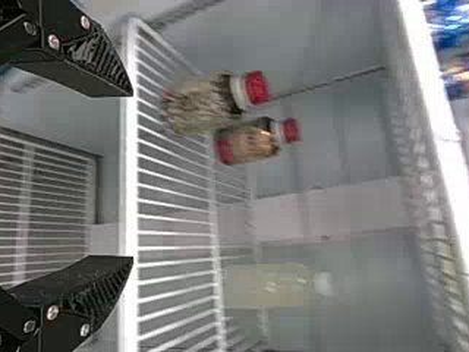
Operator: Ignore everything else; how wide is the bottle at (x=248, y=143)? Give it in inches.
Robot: Roughly 2.3 inches.
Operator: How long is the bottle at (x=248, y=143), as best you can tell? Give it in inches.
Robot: Roughly 5.0 inches.
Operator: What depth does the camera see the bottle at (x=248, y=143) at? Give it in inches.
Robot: Roughly 18.9 inches.
